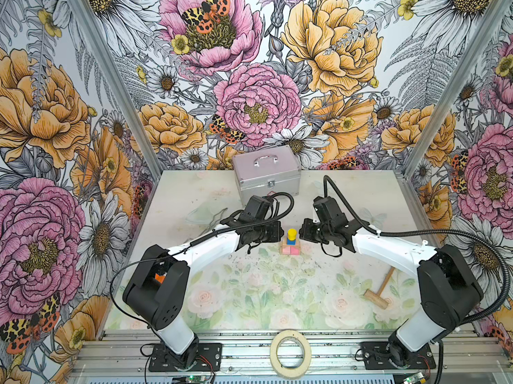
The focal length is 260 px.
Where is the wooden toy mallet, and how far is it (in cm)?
(375, 298), 84.0 cm
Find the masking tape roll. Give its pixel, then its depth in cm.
(276, 363), 71.6 cm
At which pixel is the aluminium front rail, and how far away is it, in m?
(251, 366), 0.744 m
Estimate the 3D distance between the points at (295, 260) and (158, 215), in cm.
57.9
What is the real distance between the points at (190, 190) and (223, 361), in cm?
67.9
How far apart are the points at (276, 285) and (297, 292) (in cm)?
7.3
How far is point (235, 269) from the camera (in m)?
0.931
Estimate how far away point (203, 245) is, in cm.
54.4
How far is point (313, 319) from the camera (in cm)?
82.5
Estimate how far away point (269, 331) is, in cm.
81.1
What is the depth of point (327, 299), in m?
0.863
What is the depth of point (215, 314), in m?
0.830
